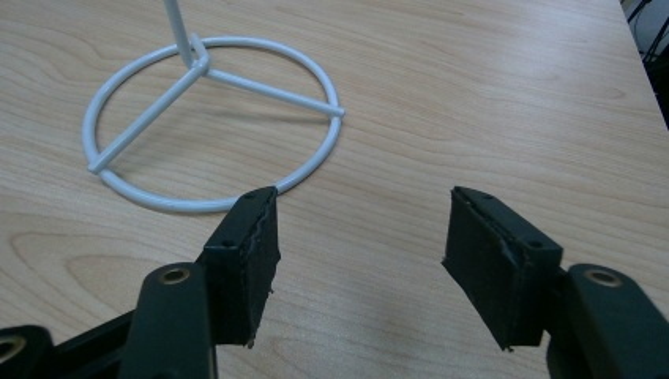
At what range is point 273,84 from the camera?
208 millimetres

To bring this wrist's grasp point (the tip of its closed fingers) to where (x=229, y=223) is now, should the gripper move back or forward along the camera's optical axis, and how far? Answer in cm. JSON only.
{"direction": "back", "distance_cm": 3.4}

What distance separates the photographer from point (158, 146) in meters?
0.17

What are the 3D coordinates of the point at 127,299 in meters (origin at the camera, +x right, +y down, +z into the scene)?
(-0.078, 0.042, 0.129)

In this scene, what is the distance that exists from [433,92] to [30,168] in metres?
0.22

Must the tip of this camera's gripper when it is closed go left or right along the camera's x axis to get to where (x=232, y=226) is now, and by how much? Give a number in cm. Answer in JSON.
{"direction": "left", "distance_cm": 3.1}

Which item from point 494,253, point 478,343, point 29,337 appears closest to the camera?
point 29,337

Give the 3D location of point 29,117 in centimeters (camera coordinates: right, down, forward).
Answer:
(-16.1, -3.8, 18.0)

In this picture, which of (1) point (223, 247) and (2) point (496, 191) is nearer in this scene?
(1) point (223, 247)

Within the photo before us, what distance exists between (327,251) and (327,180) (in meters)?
0.04

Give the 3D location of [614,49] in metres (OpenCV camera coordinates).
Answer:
(0.214, -0.106, 0.259)

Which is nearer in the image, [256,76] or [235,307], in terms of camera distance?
[235,307]

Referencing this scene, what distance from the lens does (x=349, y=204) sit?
0.16 meters

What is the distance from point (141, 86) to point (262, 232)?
0.17 m

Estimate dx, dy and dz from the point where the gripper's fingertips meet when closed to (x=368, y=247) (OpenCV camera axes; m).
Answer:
(0.006, 0.019, 0.036)

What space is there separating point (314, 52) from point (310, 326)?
0.18 m

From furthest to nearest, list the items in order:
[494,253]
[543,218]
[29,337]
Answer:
[543,218] > [494,253] > [29,337]

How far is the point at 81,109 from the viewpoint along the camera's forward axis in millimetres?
186

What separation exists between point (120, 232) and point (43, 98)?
10.8 cm

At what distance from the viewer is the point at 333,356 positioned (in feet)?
0.40

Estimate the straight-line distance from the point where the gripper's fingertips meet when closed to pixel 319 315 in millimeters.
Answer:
47

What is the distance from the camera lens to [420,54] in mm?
239

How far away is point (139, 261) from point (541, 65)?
274 mm

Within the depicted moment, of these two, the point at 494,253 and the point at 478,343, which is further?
the point at 478,343

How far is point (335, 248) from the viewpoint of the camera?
14.7cm

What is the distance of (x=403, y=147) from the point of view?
18.5cm

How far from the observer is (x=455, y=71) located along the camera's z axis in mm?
229
